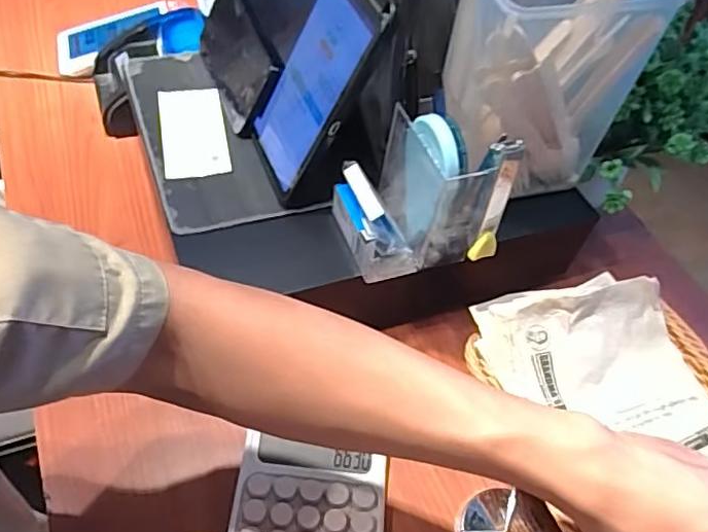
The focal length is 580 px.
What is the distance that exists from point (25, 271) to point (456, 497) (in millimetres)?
355

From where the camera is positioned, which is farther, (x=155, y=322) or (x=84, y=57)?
(x=84, y=57)

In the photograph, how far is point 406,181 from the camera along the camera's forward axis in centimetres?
48.5

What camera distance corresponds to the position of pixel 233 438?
45.9 cm

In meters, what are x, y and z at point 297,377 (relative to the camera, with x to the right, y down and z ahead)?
(-0.028, 0.056, 0.283)

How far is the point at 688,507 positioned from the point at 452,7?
37.3 centimetres

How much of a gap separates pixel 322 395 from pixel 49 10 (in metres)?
0.796

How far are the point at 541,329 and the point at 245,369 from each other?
0.840 feet

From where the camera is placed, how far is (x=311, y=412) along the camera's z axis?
11.30 inches

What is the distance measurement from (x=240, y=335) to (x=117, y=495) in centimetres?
23.2

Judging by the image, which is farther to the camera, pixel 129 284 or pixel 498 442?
pixel 498 442

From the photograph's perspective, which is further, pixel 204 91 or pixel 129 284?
pixel 204 91

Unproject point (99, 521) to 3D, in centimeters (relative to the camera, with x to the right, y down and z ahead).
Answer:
(-18.9, 19.0, 40.9)

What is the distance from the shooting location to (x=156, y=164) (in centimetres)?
52.0

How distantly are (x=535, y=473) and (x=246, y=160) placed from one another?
37.7 cm

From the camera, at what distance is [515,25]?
1.356ft

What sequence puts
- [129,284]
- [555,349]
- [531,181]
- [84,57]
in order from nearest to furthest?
[129,284] < [555,349] < [531,181] < [84,57]

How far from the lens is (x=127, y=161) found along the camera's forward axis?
693 millimetres

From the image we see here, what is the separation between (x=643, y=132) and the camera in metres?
0.561

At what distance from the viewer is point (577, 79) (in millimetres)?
502

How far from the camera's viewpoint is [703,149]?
0.532m

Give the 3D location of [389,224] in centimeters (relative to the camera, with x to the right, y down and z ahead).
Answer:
(2.6, -2.9, 44.1)

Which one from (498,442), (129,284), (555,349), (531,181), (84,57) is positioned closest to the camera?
(129,284)
